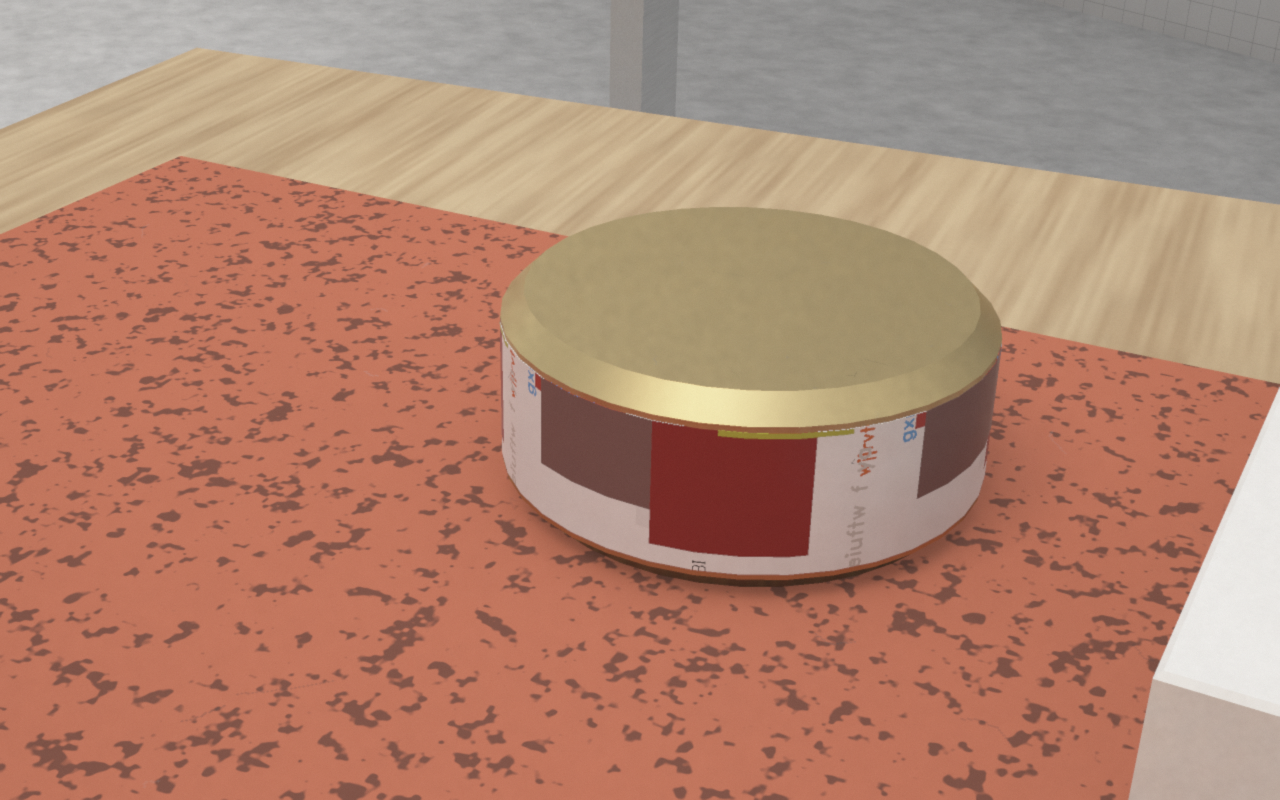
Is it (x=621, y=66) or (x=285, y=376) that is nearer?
(x=285, y=376)

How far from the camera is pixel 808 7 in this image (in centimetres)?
360.7

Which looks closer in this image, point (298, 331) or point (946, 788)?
point (946, 788)

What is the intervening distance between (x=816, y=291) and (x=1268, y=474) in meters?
0.10

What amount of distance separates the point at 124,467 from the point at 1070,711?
16.6cm

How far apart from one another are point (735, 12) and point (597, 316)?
3.39 meters

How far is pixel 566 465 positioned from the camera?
0.27m

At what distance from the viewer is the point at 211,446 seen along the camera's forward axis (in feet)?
1.00

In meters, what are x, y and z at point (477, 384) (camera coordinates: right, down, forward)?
(-0.032, -0.003, 0.328)

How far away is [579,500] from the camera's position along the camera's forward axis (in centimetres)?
26.7

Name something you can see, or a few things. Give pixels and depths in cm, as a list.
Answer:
- can [747,394]: 25.1 cm

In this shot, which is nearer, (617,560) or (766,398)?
(766,398)

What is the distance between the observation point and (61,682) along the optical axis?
0.24 metres

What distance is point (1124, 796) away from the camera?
224mm

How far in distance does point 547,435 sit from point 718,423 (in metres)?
0.03

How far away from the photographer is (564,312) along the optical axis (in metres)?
0.27

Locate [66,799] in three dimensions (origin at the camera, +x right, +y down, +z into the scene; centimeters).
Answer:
(-7.5, 5.2, 21.9)

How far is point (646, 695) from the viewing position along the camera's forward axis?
24.2 cm
